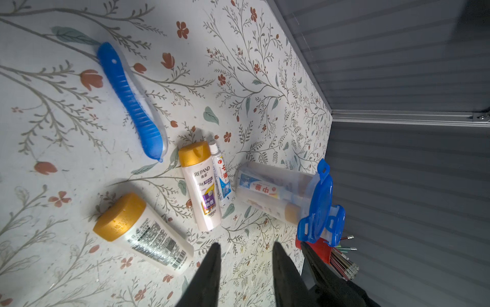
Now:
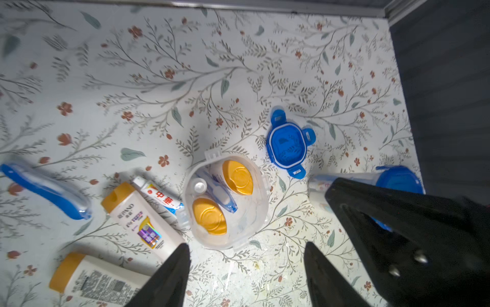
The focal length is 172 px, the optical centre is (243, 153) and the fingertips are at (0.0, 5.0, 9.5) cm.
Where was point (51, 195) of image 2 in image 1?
[143, 117]
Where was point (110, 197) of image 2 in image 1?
[195, 151]
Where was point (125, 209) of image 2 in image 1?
[203, 169]
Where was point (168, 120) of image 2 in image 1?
[242, 105]
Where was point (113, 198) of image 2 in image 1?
[198, 154]
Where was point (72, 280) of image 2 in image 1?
[135, 227]
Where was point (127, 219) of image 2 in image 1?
[201, 179]
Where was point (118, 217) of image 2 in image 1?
[195, 174]
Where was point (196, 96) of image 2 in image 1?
[262, 99]
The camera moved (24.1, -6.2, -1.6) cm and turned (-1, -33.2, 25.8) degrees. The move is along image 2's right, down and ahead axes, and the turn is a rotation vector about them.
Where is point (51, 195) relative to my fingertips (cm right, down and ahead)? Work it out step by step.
Same point in image 1: (143, 117)
Lens distortion: small
With the camera's turn undone = (143, 117) rotated by (1, 33.2, -25.8) degrees = (244, 139)
Disparity in x = 244 - 51 = 193 px
Pixels from centre = 244 - 243 = 1 px
Depth = (focal length · move right - pixels from centre · move ahead) / disparity = (172 · 24.1 - 1 · (-1.6)) / 193 = (4145.2 - (-1.6)) / 193 = 4146.8 / 193 = 21.5 cm
Right of the camera ≈ -24.2 cm
Down from the camera ≈ 4.9 cm
From the fingertips = (right, down, depth) - fingertips = (-24.2, 4.9, 21.5) - (0.0, 5.0, 9.5) = (-24.2, -0.1, 12.0) cm
Would closing now pinch that exact spot? no
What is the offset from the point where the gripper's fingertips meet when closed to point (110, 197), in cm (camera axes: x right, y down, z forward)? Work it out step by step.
Same point in image 1: (195, 151)
Lens distortion: small
With the camera's turn undone = (195, 151) rotated by (1, 33.2, -25.8) degrees = (297, 146)
Disparity in x = 297 - 110 = 187 px
Pixels from centre = 297 - 243 = 54 px
Depth = (focal length · move right - pixels from centre · move ahead) / disparity = (172 · 24.1 - 54 · (-1.6)) / 187 = (4145.2 - (-86.4)) / 187 = 4231.6 / 187 = 22.6 cm
Right of the camera ≈ -17.5 cm
Down from the camera ≈ 5.4 cm
From the fingertips = (right, down, depth) - fingertips = (-17.5, 5.4, 22.6) - (0.0, 5.0, 9.5) = (-17.5, 0.4, 13.1) cm
Would closing now pinch that exact spot? no
